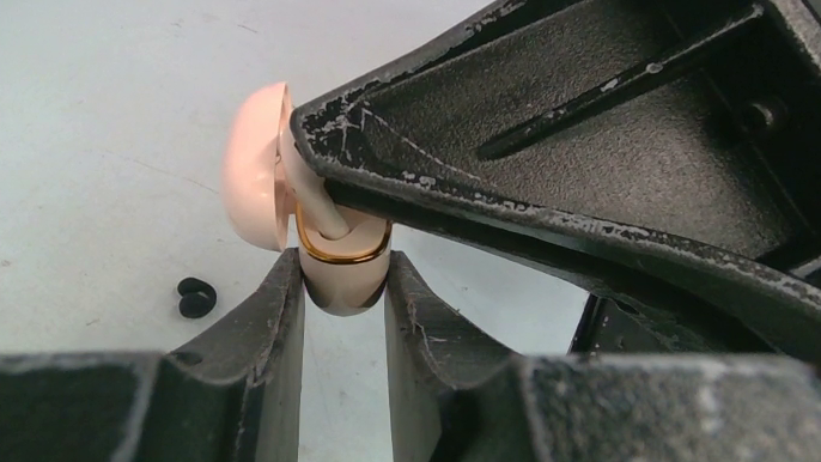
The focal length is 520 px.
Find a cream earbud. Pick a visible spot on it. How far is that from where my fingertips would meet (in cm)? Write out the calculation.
Where the fingertips would meet: at (350, 261), depth ≈ 14.9 cm
Cream earbud: at (272, 187), depth ≈ 11.1 cm
Forward = object depth − fingertip depth = 11.1 − 14.9 = -3.8 cm
Right of the fingertips ≈ -1.6 cm
Down from the fingertips ≈ -2.0 cm
Total distance = √(forward² + right² + down²) = √((-3.8)² + (-1.6)² + (-2.0)²) = 4.6 cm
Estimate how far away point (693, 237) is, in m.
0.087
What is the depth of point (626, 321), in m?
0.323
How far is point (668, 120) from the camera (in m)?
0.094
